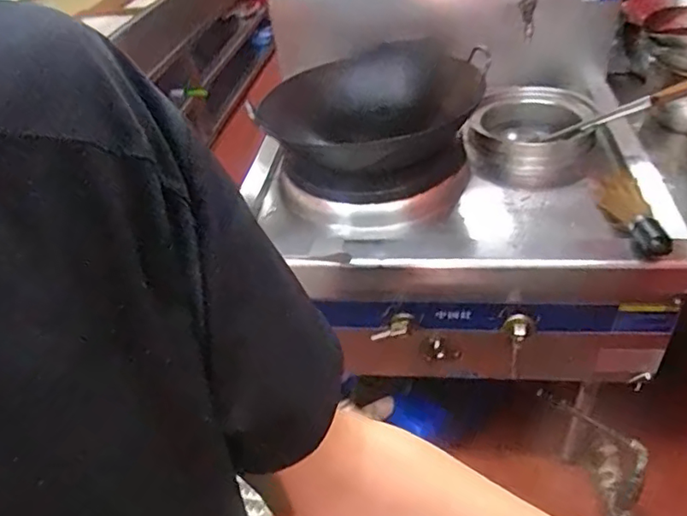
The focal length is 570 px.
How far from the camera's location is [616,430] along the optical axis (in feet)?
4.256

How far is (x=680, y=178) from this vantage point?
112.6 centimetres

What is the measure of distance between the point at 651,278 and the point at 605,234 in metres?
0.109

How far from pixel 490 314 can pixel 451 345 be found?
0.354 feet

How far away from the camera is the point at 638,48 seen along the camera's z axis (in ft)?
4.668

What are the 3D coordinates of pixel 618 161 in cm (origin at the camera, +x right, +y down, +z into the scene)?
(59.7, -20.9, 124.8)

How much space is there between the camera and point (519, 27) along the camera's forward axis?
4.282 ft

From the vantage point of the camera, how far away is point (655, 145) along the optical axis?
1195mm

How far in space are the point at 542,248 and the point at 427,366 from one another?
0.347 meters

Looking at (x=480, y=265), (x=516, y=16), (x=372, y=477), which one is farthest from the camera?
(x=516, y=16)

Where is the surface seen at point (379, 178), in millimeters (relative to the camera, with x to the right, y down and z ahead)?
(73, -161, 1158)

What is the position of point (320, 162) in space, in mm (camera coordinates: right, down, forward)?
(-46, -193, 1163)

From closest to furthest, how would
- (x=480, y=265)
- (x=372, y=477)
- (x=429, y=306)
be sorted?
(x=372, y=477), (x=480, y=265), (x=429, y=306)

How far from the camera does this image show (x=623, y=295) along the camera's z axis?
103.5 centimetres

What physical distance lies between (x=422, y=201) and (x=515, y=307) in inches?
11.35

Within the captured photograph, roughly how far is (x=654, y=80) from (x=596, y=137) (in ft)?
0.990

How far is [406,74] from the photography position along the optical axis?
135.3cm

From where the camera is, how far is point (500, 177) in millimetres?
1307

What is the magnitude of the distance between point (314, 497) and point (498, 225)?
3.555ft

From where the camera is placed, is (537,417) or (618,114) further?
(537,417)

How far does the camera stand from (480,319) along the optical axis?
109.6cm

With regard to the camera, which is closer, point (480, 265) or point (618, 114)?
point (480, 265)
